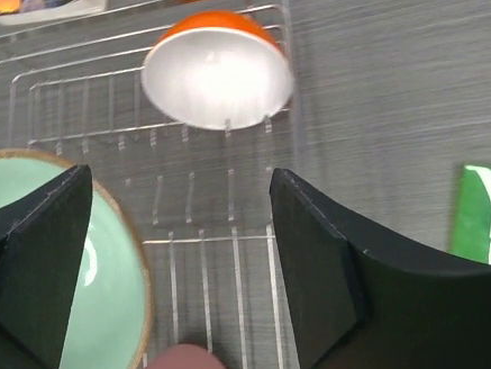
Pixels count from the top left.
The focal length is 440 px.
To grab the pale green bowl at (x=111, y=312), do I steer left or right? For the pale green bowl at (x=111, y=312), it's left.
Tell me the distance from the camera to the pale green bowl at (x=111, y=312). Approximately 19.2 cm.
